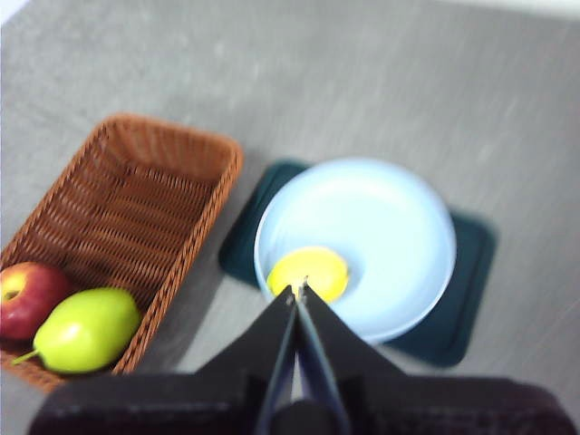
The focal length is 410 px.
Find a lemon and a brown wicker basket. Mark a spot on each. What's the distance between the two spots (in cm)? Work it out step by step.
Lemon: at (314, 265), depth ≈ 37.0 cm
Brown wicker basket: at (125, 219), depth ≈ 47.7 cm
Gap across the image ≈ 21.9 cm
Depth gap = 47.7 − 37.0 = 10.7 cm
Distance = √(gap across the image² + depth gap²) = √(21.9² + 10.7²) = 24.4 cm
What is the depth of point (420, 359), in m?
0.372
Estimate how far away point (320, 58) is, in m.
0.587
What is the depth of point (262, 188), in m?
0.479
